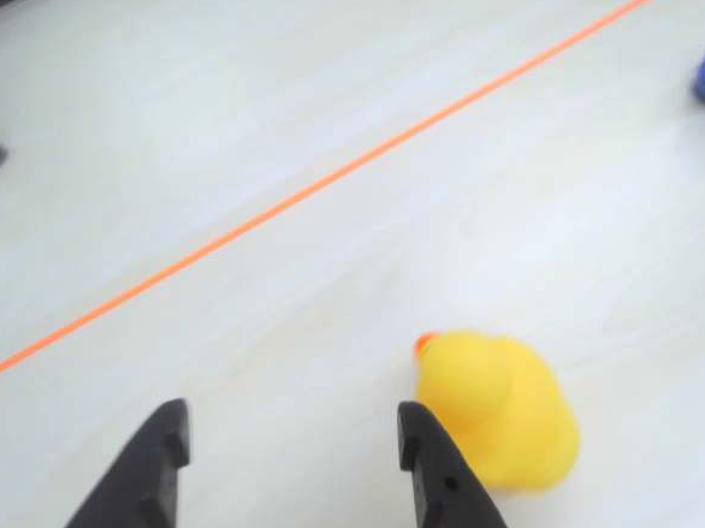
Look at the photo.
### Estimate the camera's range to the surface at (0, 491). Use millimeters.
215

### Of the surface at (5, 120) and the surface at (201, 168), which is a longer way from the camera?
surface at (5, 120)

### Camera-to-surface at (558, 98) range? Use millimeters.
306

